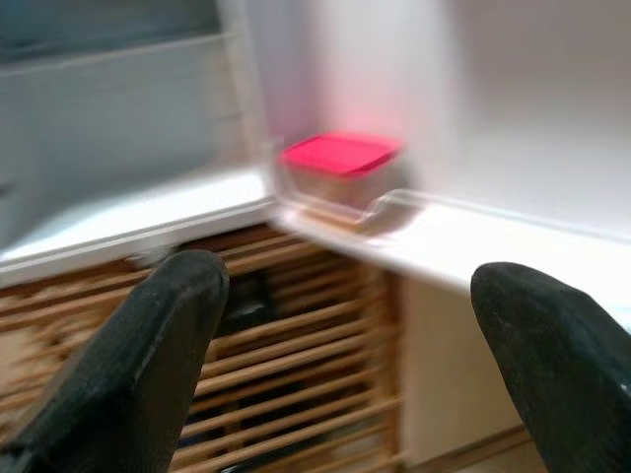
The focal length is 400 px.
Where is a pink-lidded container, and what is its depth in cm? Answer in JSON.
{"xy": [340, 171], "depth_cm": 29.9}
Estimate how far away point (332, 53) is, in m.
0.324
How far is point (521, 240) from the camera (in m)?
0.277
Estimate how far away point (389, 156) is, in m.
0.305
